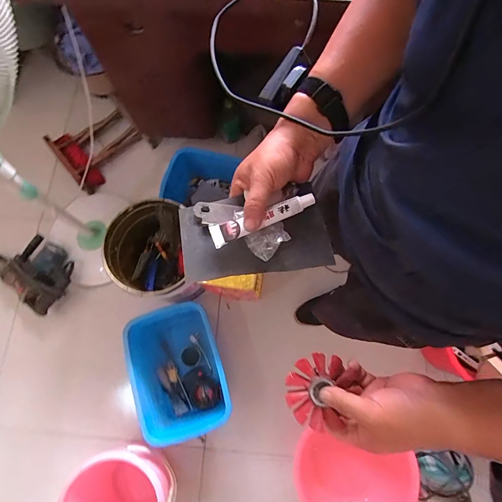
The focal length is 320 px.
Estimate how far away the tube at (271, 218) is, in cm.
37.6
